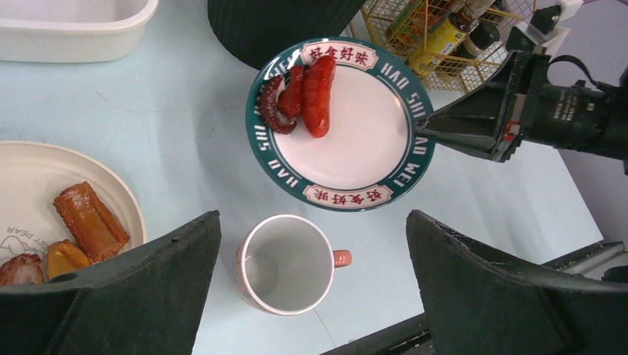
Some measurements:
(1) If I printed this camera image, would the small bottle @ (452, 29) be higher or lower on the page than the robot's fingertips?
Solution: Higher
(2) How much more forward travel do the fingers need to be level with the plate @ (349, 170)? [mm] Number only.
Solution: 132
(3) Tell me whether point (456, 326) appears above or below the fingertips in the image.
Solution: Below
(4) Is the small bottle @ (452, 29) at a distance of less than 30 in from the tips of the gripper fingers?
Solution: Yes
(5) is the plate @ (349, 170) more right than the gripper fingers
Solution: Yes
